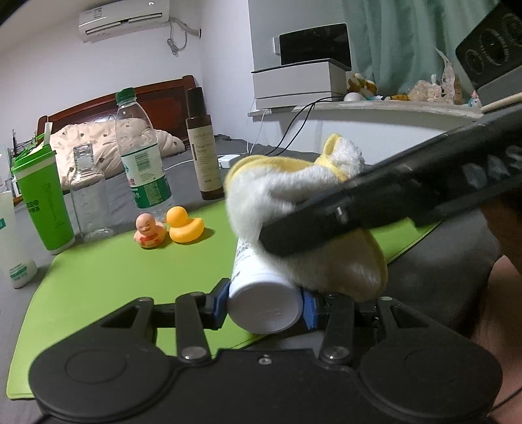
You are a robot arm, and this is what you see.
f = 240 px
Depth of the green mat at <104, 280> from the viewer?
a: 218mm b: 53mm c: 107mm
a: 218mm
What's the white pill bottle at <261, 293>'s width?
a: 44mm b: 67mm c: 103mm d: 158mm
a: 44mm
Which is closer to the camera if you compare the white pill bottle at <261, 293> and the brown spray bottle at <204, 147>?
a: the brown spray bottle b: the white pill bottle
b: the white pill bottle
